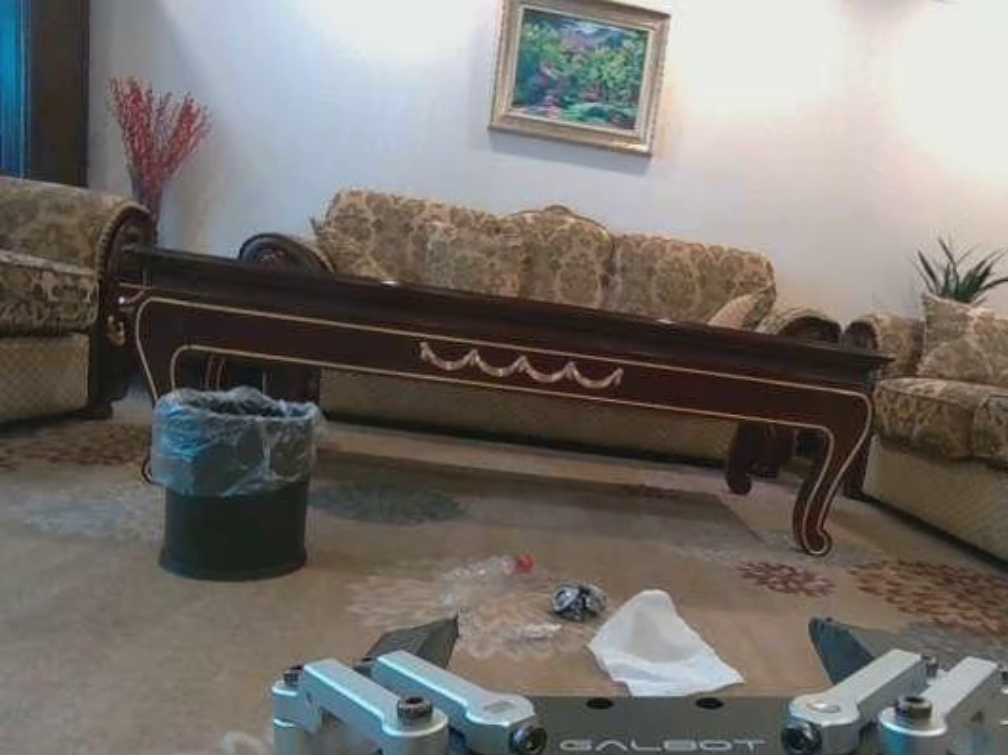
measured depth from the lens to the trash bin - 112.3 cm
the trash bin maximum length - 31.9 cm
